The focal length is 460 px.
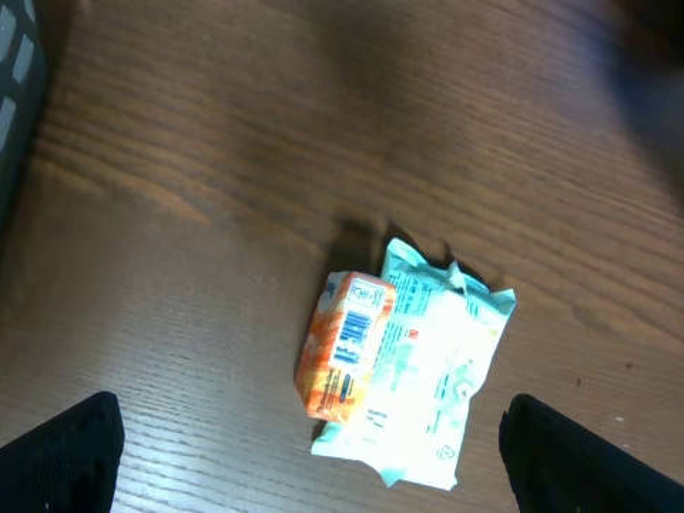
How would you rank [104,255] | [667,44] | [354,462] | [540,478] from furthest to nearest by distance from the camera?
[667,44], [354,462], [104,255], [540,478]

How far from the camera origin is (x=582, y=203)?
320 millimetres

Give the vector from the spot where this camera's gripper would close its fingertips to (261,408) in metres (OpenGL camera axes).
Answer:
(-0.040, -0.056, -0.176)

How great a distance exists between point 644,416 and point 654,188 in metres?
0.15

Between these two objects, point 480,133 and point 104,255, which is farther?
point 480,133

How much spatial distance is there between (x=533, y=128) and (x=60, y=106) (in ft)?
0.97

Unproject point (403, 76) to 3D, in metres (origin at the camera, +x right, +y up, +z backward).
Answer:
(0.039, 0.116, -0.300)

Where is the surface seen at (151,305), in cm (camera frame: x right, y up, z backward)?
(-11.1, -2.9, -26.1)

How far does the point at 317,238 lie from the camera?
0.28m

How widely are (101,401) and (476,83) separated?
297 mm

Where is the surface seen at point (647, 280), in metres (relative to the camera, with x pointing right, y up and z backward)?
(0.207, -0.016, -0.328)

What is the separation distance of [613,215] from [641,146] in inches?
2.15

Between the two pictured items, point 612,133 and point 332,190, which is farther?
point 612,133

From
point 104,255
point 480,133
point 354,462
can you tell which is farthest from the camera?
point 480,133

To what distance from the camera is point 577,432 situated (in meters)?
0.08

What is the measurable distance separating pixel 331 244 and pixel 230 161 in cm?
7.9

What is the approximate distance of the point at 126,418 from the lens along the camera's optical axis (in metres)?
0.26

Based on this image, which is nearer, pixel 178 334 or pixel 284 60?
pixel 178 334

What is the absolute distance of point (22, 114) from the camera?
0.22 m

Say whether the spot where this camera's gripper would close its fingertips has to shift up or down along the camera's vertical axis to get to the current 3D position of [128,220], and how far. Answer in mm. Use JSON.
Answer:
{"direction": "up", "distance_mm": 55}

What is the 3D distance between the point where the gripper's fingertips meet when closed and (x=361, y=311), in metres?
0.14

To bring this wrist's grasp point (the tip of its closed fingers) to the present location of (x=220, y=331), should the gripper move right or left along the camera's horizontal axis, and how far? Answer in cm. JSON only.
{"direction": "left", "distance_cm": 6.4}

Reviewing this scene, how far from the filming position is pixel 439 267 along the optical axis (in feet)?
0.98

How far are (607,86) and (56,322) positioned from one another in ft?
1.27

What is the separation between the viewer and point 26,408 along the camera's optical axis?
244mm

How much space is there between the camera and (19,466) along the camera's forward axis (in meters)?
0.06

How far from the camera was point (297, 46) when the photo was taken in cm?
28.7
